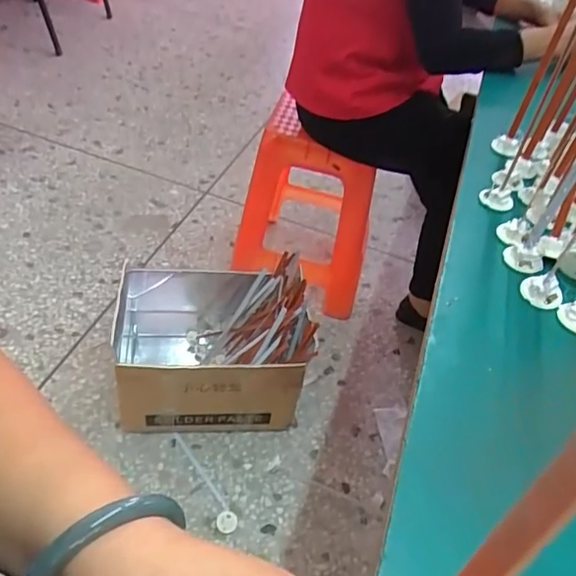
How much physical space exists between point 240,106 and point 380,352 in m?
1.19

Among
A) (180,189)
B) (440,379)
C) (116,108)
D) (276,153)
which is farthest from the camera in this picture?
(116,108)

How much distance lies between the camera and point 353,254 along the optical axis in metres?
1.36

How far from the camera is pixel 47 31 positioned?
1.95m

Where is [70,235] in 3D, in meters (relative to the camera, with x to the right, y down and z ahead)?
(-0.586, -0.141, 1.493)

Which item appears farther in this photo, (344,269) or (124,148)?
(124,148)

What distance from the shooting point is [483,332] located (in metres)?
0.48

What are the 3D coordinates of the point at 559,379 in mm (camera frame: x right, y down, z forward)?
(228, 77, 457)

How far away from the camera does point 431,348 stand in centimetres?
45.7

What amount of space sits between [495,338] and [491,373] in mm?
42

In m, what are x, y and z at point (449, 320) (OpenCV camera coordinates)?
(0.142, 0.029, 0.481)

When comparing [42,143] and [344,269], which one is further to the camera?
[42,143]

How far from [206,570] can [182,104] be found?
6.561ft

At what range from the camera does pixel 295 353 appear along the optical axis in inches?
41.87

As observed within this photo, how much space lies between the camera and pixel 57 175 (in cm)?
163.3

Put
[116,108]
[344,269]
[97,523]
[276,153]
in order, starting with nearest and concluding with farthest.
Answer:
[97,523]
[276,153]
[344,269]
[116,108]

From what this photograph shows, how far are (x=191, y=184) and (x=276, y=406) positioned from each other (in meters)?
0.94

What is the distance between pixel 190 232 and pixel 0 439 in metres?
1.35

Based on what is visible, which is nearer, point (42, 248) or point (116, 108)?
point (42, 248)

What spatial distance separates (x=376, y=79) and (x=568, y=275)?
1.977 feet

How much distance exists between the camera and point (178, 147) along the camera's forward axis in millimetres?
1850

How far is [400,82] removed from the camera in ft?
3.31

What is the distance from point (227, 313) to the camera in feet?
4.20
